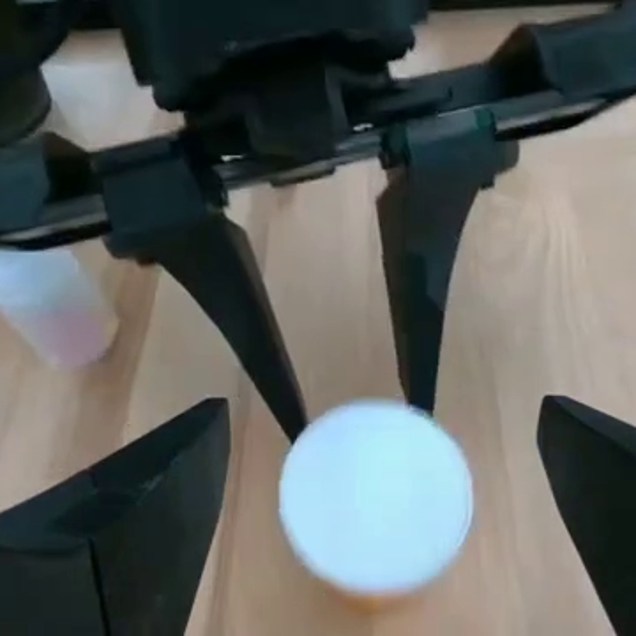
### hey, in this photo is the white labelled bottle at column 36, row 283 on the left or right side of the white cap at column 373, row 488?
left

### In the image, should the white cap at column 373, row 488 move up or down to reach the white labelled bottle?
up

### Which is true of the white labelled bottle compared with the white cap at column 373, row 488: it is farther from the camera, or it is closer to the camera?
farther

